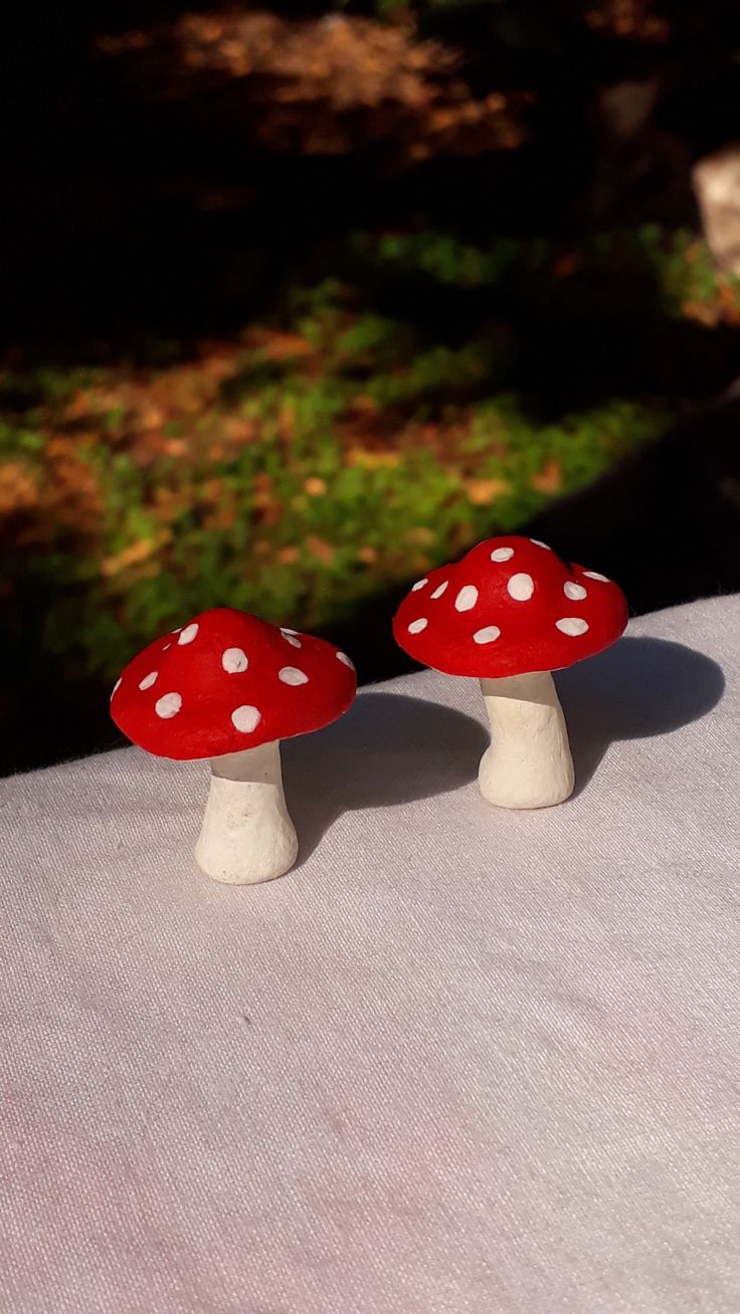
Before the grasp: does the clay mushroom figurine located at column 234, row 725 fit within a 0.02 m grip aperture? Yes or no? No.
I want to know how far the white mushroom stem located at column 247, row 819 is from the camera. The image puts the white mushroom stem located at column 247, row 819 at a depth of 0.335 m.
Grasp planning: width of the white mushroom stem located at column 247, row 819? To fit around the white mushroom stem located at column 247, row 819, the fingers should spread 0.015 m.
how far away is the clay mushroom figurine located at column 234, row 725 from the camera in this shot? The image puts the clay mushroom figurine located at column 234, row 725 at a depth of 0.312 m.
